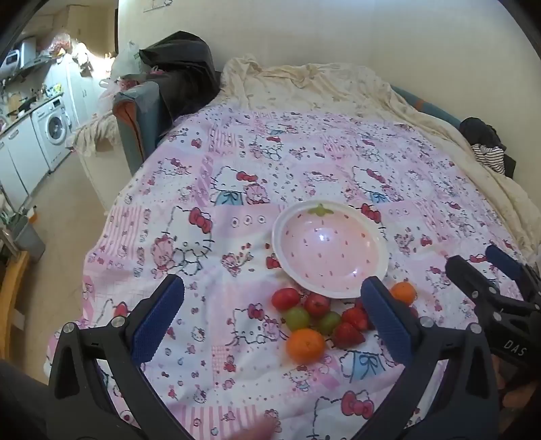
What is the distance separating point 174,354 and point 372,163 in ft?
2.000

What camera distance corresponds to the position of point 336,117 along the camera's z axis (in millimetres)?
819

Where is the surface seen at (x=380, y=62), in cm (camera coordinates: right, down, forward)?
(90.5, -129.2, 120.1)

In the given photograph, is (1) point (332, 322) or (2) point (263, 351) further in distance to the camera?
(1) point (332, 322)

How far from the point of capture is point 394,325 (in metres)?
0.067

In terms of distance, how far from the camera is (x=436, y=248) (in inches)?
12.82

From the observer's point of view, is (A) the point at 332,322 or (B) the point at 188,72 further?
(B) the point at 188,72

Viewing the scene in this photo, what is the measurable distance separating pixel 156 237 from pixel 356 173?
457 millimetres

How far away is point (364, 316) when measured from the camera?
0.225 metres

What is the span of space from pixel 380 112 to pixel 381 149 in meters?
0.591

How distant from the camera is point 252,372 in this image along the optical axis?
0.185 meters

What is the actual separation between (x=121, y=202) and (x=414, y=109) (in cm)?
140.1

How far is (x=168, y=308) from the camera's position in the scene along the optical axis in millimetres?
82

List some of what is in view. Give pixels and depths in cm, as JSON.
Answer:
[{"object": "strawberry", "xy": [355, 318], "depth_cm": 22.2}]

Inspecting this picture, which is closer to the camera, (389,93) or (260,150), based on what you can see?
(260,150)

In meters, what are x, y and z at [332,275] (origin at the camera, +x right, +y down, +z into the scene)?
(0.093, 0.089, 0.304)

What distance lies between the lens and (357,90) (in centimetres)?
116.9

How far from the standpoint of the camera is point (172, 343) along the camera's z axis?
0.190m
